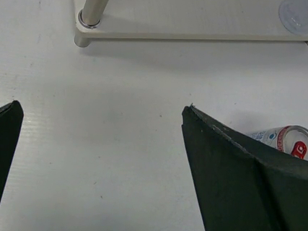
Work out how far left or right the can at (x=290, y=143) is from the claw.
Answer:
For the can at (x=290, y=143): 20 centimetres right.
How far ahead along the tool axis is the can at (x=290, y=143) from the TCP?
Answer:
Approx. 6 centimetres.
